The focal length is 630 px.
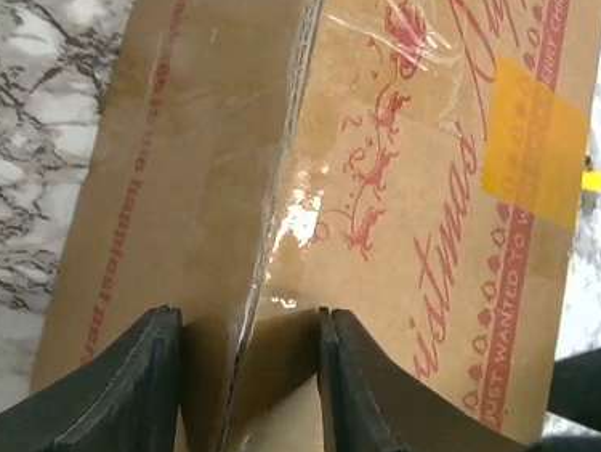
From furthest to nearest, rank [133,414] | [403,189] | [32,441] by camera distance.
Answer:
1. [403,189]
2. [133,414]
3. [32,441]

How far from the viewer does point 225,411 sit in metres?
0.132

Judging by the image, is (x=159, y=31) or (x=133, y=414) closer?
(x=133, y=414)

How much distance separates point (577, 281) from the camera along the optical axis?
2.037 ft

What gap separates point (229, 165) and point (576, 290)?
55.3 cm

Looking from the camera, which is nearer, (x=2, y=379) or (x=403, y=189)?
(x=403, y=189)

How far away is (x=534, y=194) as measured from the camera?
0.209 m

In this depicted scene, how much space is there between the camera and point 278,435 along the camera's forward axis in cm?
14.0

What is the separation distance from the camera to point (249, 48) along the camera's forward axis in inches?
6.48

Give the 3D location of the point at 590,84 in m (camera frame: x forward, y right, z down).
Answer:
(0.232, 0.105, -0.051)

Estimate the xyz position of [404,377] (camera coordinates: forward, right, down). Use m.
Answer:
(0.099, 0.016, 0.024)

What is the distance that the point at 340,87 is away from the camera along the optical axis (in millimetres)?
153

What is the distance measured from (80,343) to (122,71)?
103 mm

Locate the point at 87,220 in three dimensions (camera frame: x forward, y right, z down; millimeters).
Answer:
(220, -76, -2)

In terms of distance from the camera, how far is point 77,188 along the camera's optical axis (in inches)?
9.17

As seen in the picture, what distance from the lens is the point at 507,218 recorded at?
19.9cm

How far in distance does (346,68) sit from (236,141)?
3.2cm

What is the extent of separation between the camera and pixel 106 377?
3.81 inches

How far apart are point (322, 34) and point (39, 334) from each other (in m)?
0.150

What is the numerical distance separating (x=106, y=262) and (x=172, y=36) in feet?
0.253

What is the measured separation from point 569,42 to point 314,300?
142 mm

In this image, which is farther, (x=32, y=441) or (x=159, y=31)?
(x=159, y=31)

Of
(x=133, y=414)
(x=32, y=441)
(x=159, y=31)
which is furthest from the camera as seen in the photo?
(x=159, y=31)
